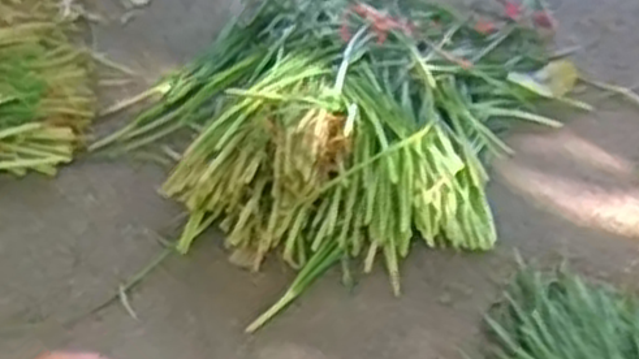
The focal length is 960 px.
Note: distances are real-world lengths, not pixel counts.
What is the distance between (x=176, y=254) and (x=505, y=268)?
0.377 metres

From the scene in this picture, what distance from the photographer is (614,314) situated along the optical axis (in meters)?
1.046

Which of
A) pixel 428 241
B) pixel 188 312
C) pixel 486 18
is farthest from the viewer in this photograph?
pixel 486 18

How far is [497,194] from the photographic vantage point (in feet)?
3.979

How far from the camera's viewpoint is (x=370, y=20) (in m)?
1.322

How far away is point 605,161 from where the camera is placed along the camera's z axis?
1.249 metres

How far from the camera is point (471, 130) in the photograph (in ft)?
3.946

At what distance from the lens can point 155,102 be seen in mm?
1269

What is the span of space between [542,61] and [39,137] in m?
0.702

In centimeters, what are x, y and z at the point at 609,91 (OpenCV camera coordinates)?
(40.6, -12.3, 134.8)

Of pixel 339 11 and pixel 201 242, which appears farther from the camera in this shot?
pixel 339 11

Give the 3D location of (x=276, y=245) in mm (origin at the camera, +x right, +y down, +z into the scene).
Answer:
(-48, 74, 1080)

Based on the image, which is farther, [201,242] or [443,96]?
[443,96]

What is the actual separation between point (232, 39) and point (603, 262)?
589 mm

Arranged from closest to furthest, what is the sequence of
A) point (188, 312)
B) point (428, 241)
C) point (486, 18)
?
point (188, 312) → point (428, 241) → point (486, 18)

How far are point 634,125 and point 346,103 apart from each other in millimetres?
419

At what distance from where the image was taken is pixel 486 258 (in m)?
1.127

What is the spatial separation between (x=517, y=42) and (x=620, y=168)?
274 mm

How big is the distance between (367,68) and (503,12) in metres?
0.360

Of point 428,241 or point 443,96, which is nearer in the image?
point 428,241

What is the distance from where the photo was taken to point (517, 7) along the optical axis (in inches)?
58.46

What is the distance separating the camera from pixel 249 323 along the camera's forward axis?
39.44 inches

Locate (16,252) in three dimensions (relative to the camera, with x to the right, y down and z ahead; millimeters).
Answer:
(-330, 80, 1053)
